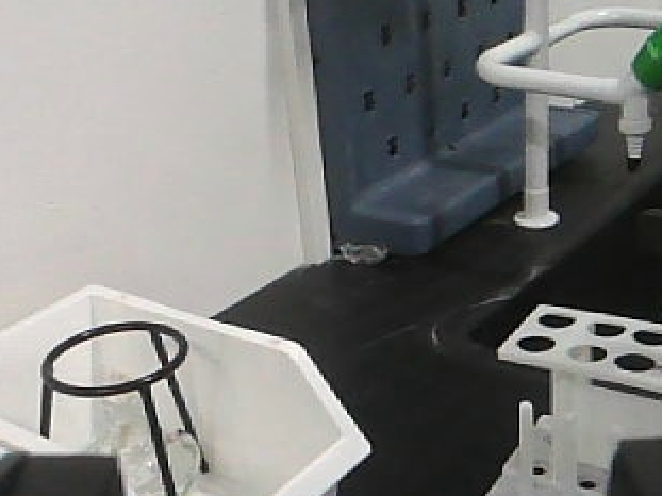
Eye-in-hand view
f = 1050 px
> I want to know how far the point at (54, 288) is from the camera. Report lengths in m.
0.804 m.
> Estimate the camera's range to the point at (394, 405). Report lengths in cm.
77.9 cm.
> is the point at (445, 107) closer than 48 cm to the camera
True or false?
False.
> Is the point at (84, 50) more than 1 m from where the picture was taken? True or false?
False.
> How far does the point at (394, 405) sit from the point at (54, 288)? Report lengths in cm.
27.1 cm.
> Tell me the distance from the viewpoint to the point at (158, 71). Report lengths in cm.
84.3 cm.
